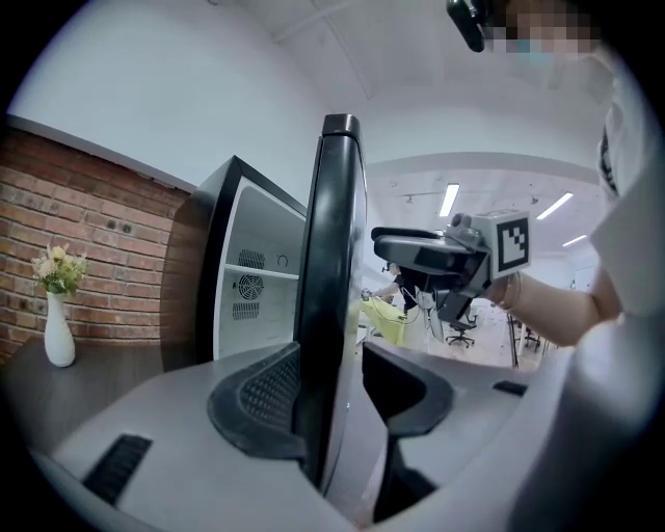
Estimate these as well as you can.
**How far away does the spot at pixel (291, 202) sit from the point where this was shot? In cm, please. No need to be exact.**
About 27 centimetres

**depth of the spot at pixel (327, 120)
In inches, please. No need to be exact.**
About 4 inches

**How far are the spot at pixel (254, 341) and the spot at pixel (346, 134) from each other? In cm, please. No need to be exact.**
About 53 centimetres

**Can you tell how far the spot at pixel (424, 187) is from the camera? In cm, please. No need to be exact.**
About 265 centimetres

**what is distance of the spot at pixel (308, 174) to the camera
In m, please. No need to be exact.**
About 1.18 metres

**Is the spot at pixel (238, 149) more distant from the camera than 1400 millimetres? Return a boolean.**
False

